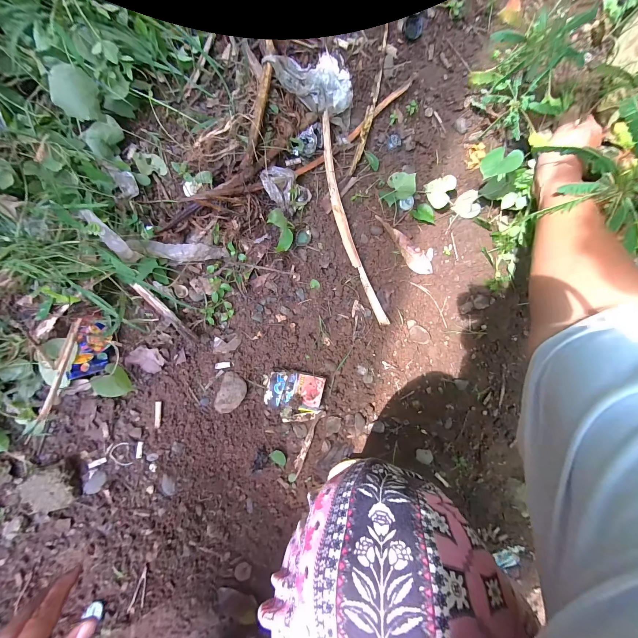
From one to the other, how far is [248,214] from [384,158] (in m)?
0.251

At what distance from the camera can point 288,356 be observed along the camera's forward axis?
471 millimetres

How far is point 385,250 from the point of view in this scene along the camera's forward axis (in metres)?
0.479

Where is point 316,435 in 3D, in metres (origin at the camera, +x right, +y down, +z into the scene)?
(-0.004, 0.201, 0.483)

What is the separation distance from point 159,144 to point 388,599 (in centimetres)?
55.0

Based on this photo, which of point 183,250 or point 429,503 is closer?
point 429,503

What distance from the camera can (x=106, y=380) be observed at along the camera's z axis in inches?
15.45

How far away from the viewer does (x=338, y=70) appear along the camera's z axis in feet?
1.426

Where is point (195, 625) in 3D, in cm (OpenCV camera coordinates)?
(-20.4, 50.8, 46.7)

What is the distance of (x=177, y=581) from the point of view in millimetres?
455

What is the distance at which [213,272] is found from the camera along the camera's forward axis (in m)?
0.426

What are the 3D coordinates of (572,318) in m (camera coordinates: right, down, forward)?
(0.233, -0.001, 0.258)

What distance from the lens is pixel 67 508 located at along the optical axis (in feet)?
1.392

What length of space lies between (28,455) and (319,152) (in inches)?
24.85

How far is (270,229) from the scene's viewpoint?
44.7cm

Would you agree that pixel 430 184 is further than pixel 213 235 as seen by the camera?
Yes

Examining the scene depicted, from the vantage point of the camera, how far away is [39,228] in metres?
0.357

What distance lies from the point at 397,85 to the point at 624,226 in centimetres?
38.3

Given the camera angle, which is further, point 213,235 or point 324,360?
point 324,360

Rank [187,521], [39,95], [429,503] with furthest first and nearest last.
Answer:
[187,521]
[39,95]
[429,503]

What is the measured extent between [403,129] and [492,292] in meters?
0.317

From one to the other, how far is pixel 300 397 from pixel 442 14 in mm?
659

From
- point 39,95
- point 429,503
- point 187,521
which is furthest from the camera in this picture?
point 187,521
